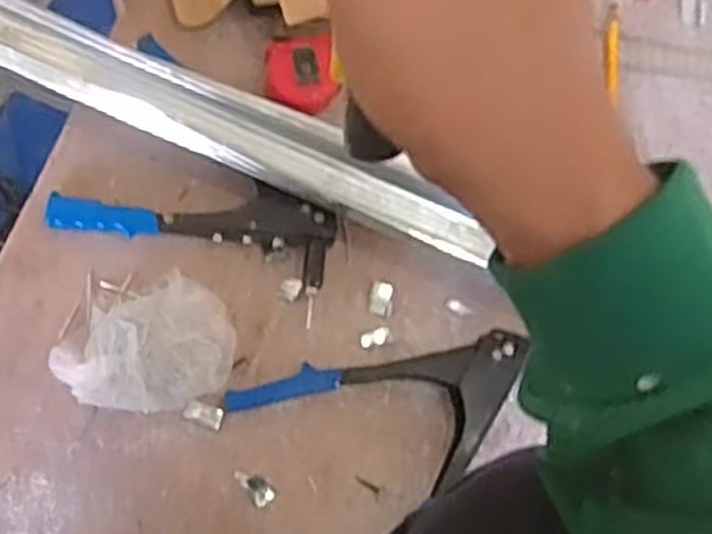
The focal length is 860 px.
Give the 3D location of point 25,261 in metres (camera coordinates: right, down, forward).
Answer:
(-0.278, -0.007, 0.692)

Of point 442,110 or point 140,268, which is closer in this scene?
point 442,110

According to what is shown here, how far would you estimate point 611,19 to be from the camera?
33.74 inches

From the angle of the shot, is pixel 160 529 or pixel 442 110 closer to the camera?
pixel 442 110

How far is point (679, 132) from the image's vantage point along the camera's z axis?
84.6 cm

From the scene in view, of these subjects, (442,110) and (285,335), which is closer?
(442,110)

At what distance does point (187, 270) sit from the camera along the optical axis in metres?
0.727

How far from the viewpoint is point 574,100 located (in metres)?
0.253

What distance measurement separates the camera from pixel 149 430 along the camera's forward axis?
685 millimetres

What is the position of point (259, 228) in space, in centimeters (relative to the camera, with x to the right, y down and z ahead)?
(-8.5, -3.2, 74.1)

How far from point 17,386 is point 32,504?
0.097 metres

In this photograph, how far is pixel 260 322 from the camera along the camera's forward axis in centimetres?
72.9

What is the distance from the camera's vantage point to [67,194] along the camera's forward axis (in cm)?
73.3

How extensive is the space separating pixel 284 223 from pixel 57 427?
25.7cm

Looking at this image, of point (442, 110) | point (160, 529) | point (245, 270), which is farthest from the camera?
point (245, 270)

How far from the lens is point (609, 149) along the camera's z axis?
0.835 ft

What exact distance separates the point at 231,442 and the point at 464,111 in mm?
498

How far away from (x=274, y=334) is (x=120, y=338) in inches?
5.25

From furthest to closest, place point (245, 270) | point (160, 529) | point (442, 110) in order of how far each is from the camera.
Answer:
point (245, 270)
point (160, 529)
point (442, 110)

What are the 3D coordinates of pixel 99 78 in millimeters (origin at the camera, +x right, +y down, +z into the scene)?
(-215, -158, 707)

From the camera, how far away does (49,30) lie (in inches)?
27.34

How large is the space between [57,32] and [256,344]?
0.308 meters

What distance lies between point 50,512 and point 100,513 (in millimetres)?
41
